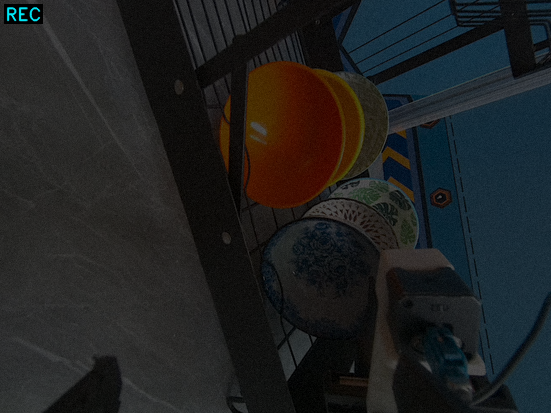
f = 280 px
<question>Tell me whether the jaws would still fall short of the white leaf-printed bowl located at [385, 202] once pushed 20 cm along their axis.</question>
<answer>Yes.</answer>
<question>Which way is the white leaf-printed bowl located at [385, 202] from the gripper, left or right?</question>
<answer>Looks like right.</answer>
